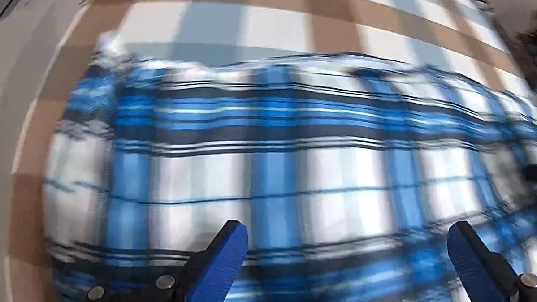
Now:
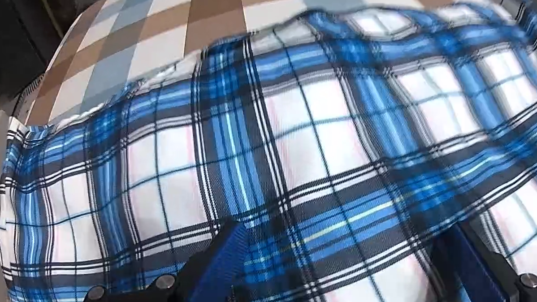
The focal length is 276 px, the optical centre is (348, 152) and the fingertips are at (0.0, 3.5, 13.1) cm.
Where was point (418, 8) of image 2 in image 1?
[486, 88]
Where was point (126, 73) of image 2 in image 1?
[233, 36]
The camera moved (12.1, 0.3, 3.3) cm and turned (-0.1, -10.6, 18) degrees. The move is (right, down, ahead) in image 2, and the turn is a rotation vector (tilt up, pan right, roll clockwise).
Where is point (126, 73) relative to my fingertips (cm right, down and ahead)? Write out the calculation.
In image 1: (233, 36)
Lens distortion: too large to triangulate
Depth by eye ≈ 18.3 cm
Right of the camera ≈ -20.3 cm
Down from the camera ≈ -7.2 cm
From the fingertips = (right, down, depth) - fingertips = (-20.3, -7.2, 18.3) - (0.0, 3.5, 13.1) = (-20.3, -10.7, 5.2) cm
Between the fingers? no
